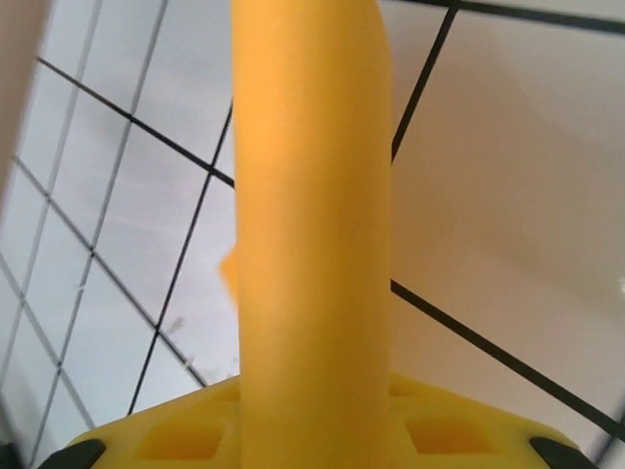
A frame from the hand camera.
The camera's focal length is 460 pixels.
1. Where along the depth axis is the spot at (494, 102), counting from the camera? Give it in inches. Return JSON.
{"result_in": 5.9}
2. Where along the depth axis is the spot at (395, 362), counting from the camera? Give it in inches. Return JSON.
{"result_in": 6.6}
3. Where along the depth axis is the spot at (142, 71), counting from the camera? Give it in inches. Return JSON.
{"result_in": 11.7}
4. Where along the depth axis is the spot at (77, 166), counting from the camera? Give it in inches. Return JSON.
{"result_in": 13.9}
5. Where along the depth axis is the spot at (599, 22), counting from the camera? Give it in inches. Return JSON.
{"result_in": 5.2}
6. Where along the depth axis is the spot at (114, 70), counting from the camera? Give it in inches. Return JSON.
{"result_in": 12.7}
